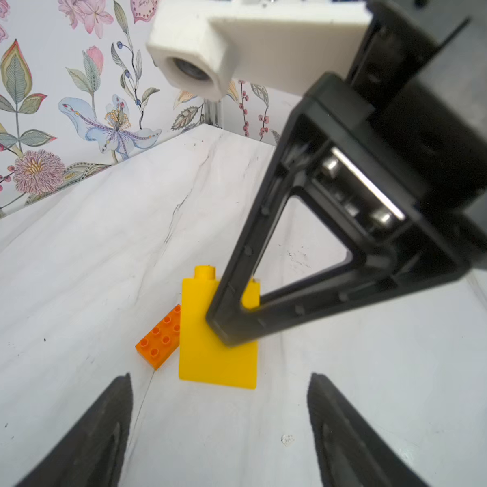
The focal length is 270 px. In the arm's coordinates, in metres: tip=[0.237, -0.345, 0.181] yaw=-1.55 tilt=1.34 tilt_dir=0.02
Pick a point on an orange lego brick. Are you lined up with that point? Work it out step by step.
Orange lego brick: at (158, 343)
Spot straight below the gripper: below the image
Gap right in the image ≈ -0.068 m
Gap up in the image ≈ 0.111 m
Image right, in the arm's axes = (cos(yaw), sin(yaw)) = (cos(-1.55), sin(-1.55)) = (0.021, -1.000)
Image up, in the arm's axes = (-sin(yaw), cos(yaw)) = (1.000, 0.021)
Move = gap right × image right + gap up × image up = -0.068 × (0.021, -1.000) + 0.111 × (1.000, 0.021) = (0.110, 0.070) m
New position = tip + move = (0.237, -0.345) + (0.110, 0.070) = (0.347, -0.275) m
Length of the move = √(0.110² + 0.070²) = 0.130 m
Lined up (within 0.02 m)? 0.130 ≥ 0.02, so no
